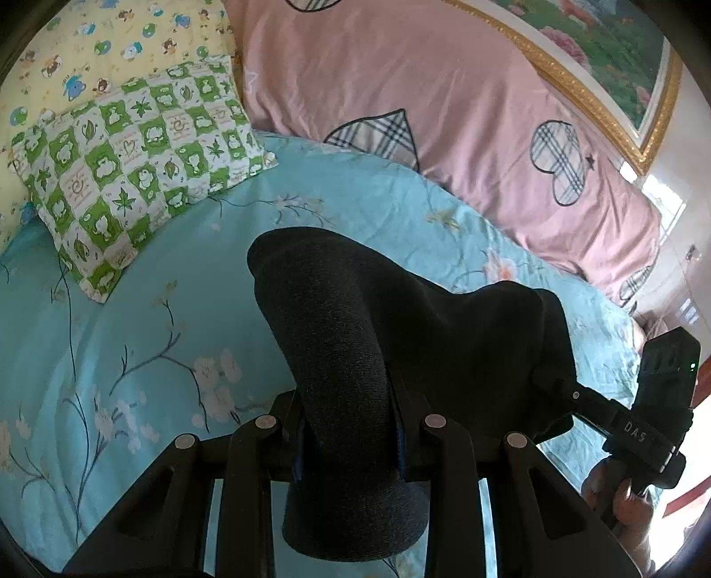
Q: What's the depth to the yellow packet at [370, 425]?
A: Not in this picture.
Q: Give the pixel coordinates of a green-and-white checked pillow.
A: [133, 165]
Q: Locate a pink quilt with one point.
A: [400, 89]
